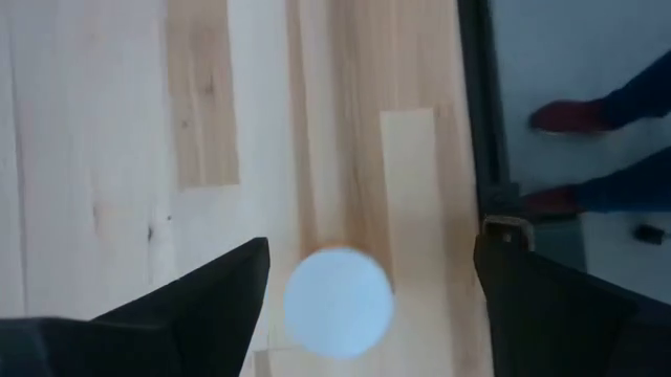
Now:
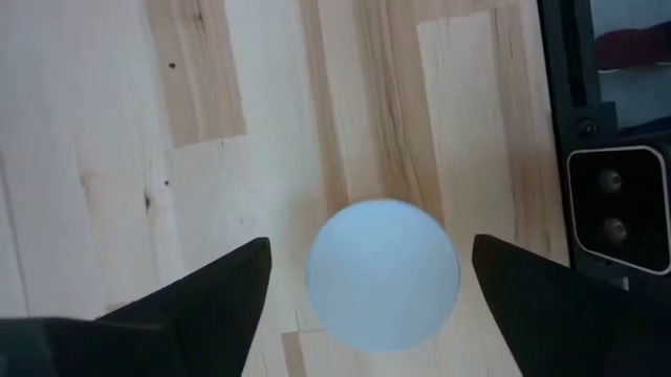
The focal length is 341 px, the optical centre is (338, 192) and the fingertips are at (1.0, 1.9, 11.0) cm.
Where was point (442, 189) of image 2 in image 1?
[391, 239]
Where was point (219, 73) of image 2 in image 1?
[222, 135]
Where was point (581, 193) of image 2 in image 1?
[485, 254]
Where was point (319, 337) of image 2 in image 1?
[288, 354]
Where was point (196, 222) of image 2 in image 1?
[190, 253]
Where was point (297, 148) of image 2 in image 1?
[279, 197]
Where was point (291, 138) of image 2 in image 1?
[276, 189]
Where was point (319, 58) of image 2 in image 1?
[303, 128]
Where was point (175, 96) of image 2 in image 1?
[184, 149]
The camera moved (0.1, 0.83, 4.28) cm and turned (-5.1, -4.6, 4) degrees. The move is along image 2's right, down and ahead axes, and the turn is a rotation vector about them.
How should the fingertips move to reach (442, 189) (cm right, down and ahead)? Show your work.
Match in image 1: (391, 239)
Lens distortion: small
With the camera's turn undone = (391, 239) rotated by (5.1, 4.6, -4) degrees = (421, 204)
Shift in x = 421 - 442 = -21 px
Pixels from centre = 421 - 338 = 83 px
Depth = (focal length × move right - pixels from centre × move ahead) / shift = (341 × 0.1 - 83 × 4.28) / (-21) = (34.1 - 355.24) / (-21) = -321.14 / (-21) = 15.3 cm
Right of the camera = (x - centre x) × depth / focal length = (442 - 338) × 15.3 / 341 = 4.7 cm
Down from the camera = (y - centre y) × depth / focal length = (189 - 192) × 15.3 / 341 = -0.1 cm
Offset = (right, down, depth) - fingertips = (4.7, -0.1, 15.3) - (1.0, 1.9, 11.0) = (3.7, -2.0, 4.3) cm
Would the fingertips close on that exact spot? no
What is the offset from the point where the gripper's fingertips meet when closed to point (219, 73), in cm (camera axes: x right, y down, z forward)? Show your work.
Match in image 1: (222, 135)
Lens distortion: small
With the camera's turn undone = (222, 135) rotated by (5.1, 4.6, -4) degrees = (245, 112)
Shift in y = 112 - 73 = 39 px
Pixels from centre = 112 - 192 = -80 px
Depth = (focal length × move down - pixels from centre × move ahead) / shift = (341 × 0.83 - (-80) × 4.28) / 39 = (283.03 - (-342.4)) / 39 = 625.43 / 39 = 16.0 cm
Right of the camera = (x - centre x) × depth / focal length = (219 - 338) × 16.0 / 341 = -5.6 cm
Down from the camera = (y - centre y) × depth / focal length = (73 - 192) × 16.0 / 341 = -5.6 cm
Offset = (right, down, depth) - fingertips = (-5.6, -5.6, 16.0) - (1.0, 1.9, 11.0) = (-6.6, -7.5, 5.0) cm
Would the fingertips close on that exact spot? no
